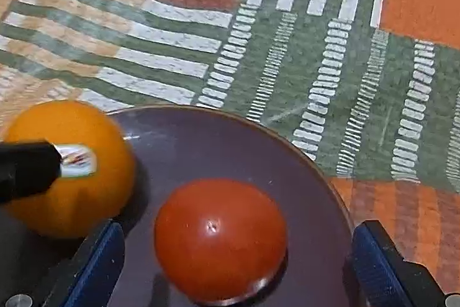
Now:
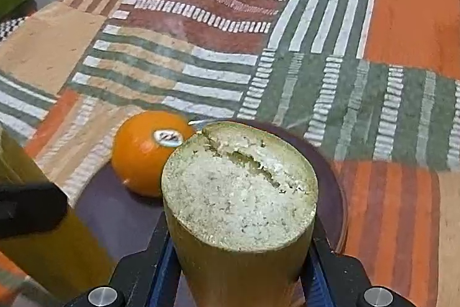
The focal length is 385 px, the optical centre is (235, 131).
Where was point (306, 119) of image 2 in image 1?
[297, 109]
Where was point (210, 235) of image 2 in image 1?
moved
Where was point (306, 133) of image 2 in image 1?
[297, 131]
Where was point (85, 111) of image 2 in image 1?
[1, 87]
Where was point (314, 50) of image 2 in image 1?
[311, 10]
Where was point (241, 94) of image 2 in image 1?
[206, 68]
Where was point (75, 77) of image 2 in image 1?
out of view
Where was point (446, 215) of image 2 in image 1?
out of view
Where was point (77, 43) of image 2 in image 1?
out of view
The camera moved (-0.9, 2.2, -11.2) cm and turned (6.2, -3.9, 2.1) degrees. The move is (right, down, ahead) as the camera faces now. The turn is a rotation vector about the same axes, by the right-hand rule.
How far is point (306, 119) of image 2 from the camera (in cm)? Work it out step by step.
Match in image 1: (297, 109)
Lens distortion: small
Without the rotation = (297, 109) rotated by (-6.2, 3.9, -2.1) degrees = (324, 148)
Disparity in y = 148 - 119 = 29 px
Pixels from centre = 148 - 131 = 17 px
Depth = (focal length * move down - pixels from centre * move ahead) / disparity = (385 * 2.2 - 17 * (-11.2)) / 29 = (847 - (-190.4)) / 29 = 1037.4 / 29 = 35.8 cm
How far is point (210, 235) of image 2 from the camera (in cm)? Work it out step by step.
Match in image 1: it moved, so can't triangulate
Depth by eye: about 7.6 cm
